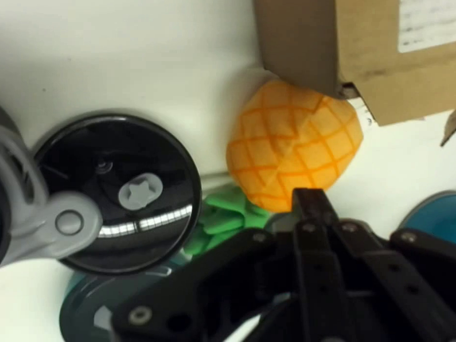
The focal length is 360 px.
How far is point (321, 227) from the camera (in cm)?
12.8
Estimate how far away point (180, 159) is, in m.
0.260
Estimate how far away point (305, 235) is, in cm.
12.2
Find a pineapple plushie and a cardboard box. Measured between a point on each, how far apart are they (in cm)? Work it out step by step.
Pineapple plushie: at (296, 135), depth ~ 22.6 cm
Cardboard box: at (338, 48), depth ~ 16.3 cm
Difference in the image plane ~ 3.5 cm
Depth difference = 22.6 - 16.3 = 6.3 cm
Total distance = sqrt(difference in the image plane**2 + depth difference**2) = sqrt(3.5**2 + 6.3**2) = 7.2 cm
